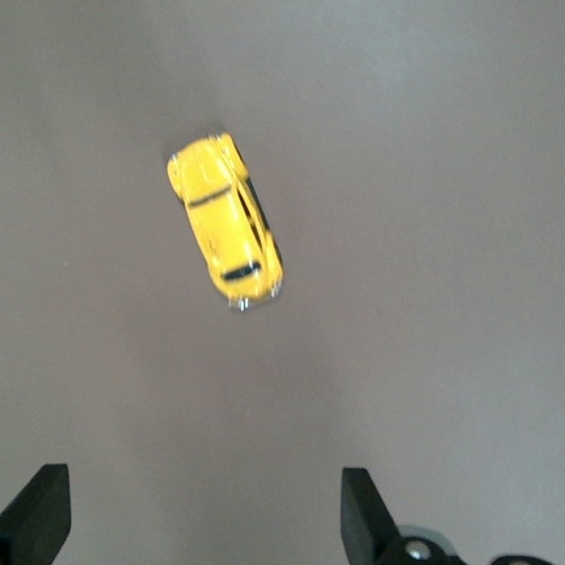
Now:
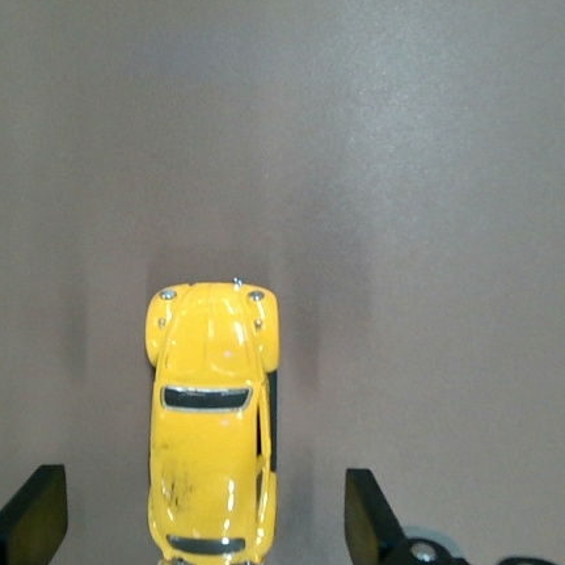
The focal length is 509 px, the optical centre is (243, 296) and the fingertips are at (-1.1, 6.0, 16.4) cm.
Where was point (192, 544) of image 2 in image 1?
[234, 274]
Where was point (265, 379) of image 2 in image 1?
[241, 181]
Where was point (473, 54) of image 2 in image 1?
out of view
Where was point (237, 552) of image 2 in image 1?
[261, 274]
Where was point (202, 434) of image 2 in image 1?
[214, 213]
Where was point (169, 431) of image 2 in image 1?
[198, 219]
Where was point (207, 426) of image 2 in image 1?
[215, 208]
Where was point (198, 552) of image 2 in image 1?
[240, 278]
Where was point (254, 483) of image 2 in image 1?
[251, 230]
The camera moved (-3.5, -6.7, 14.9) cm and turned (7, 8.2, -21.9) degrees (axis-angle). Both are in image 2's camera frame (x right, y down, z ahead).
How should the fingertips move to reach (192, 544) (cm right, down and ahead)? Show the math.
Match in image 1: (234, 274)
Lens distortion: small
Without the rotation = (234, 274) rotated by (-7, -8.2, 21.9) degrees = (159, 319)
Disparity in y = 319 - 544 = -225 px
Pixels from centre = 319 - 296 = 23 px
Depth = (focal length * move down - pixels from centre * move ahead) / disparity = (509 * (-6.7) - 23 * 14.9) / (-225) = (-3410.3 - 342.7) / (-225) = -3753 / (-225) = 16.7 cm
Right of the camera = (x - centre x) * depth / focal length = (192 - 243) * 16.7 / 509 = -1.7 cm
Down from the camera = (y - centre y) * depth / focal length = (544 - 296) * 16.7 / 509 = 8.1 cm
From the fingertips = (right, down, depth) - fingertips = (-1.7, 8.1, 16.7) - (-1.1, 6.0, 16.4) = (-0.6, 2.1, 0.3) cm
Would closing now pinch that exact spot? no
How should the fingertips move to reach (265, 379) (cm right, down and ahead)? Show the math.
Match in image 1: (241, 181)
Lens distortion: small
Without the rotation = (241, 181) rotated by (-7, -8.2, 21.9) degrees = (201, 237)
Disparity in y = 237 - 379 = -142 px
Pixels from centre = 237 - 296 = -59 px
Depth = (focal length * move down - pixels from centre * move ahead) / disparity = (509 * (-6.7) - (-59) * 14.9) / (-142) = (-3410.3 - (-879.1)) / (-142) = -2531.2 / (-142) = 17.8 cm
Right of the camera = (x - centre x) * depth / focal length = (265 - 243) * 17.8 / 509 = 0.8 cm
Down from the camera = (y - centre y) * depth / focal length = (379 - 296) * 17.8 / 509 = 2.9 cm
From the fingertips = (right, down, depth) - fingertips = (0.8, 2.9, 17.8) - (-1.1, 6.0, 16.4) = (1.9, -3.1, 1.4) cm
Would closing now pinch that exact spot? no
